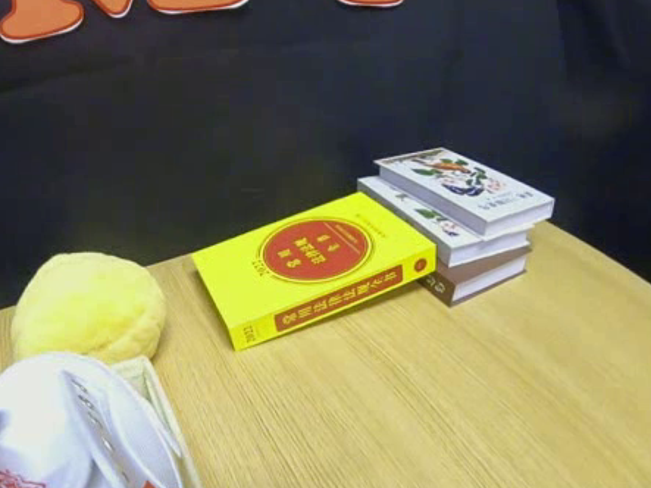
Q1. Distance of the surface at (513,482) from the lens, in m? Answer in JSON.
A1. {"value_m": 0.340}

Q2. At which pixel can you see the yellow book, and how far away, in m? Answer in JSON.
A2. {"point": [313, 265], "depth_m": 0.562}

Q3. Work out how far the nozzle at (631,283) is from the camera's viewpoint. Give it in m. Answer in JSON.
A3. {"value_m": null}

